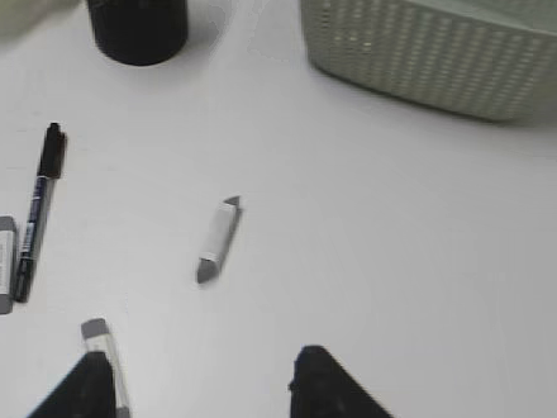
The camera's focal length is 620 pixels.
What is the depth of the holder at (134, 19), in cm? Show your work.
True span ≈ 7.1 cm
Edge pixels: (91, 27), (187, 27)
Apparent span = 187 - 91 = 96 px
Distance = focal length · true span / apparent span = 620 · 7.1 / 96 = 45.9 cm
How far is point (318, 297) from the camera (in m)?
0.372
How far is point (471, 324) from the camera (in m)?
0.364
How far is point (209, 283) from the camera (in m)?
0.376
